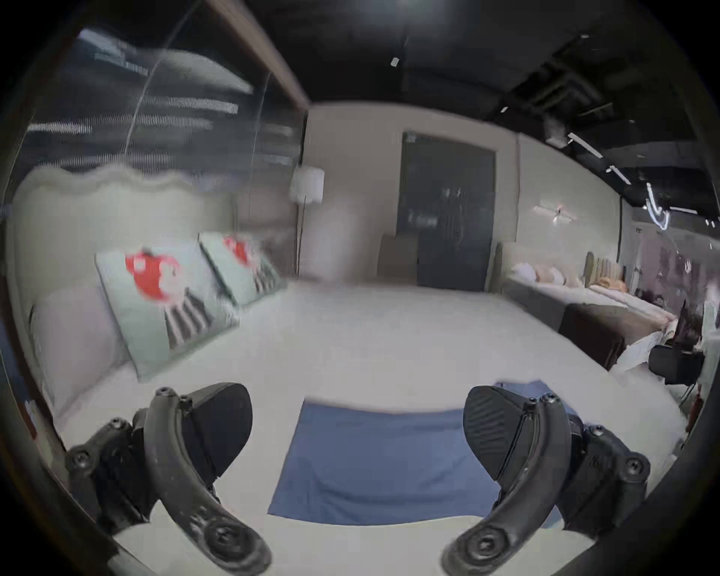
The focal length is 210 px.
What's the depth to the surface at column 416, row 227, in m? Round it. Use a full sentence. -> From where the picture was taken, the surface at column 416, row 227 is about 2.75 m away.
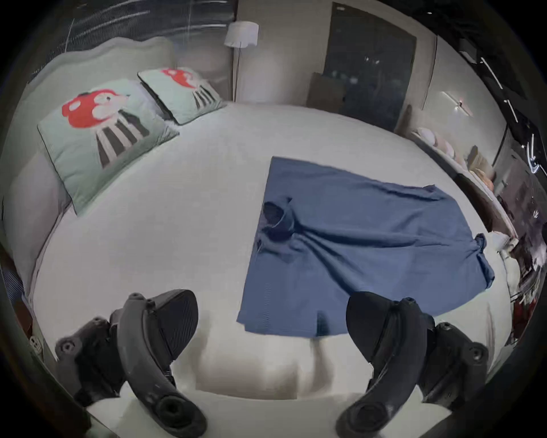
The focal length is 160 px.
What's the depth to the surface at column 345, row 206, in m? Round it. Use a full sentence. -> From where the picture was taken, the surface at column 345, row 206 is about 0.26 m away.
